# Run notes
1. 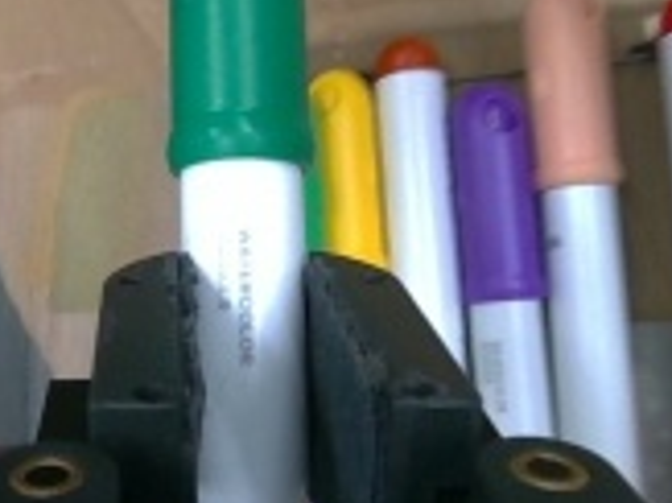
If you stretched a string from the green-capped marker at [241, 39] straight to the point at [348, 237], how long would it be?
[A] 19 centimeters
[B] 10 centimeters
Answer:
B
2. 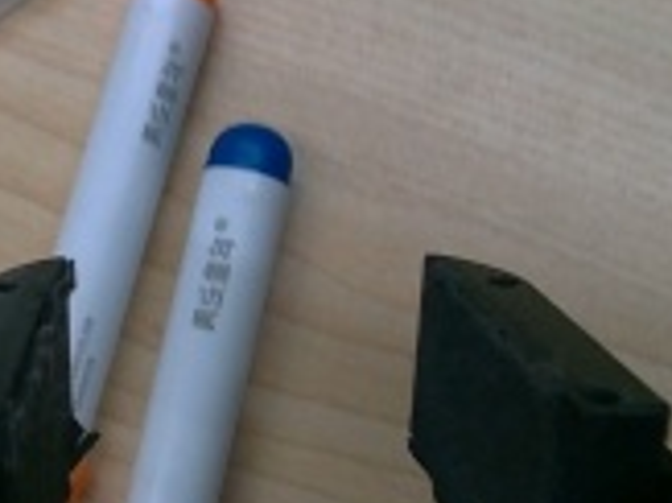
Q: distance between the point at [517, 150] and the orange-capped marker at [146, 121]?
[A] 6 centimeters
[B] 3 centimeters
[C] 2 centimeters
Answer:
A
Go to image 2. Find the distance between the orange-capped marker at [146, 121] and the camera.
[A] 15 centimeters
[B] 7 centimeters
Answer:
A
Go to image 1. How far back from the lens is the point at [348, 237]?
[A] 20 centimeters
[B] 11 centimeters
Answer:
A
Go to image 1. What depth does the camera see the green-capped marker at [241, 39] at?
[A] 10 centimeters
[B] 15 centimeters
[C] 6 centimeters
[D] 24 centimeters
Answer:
A
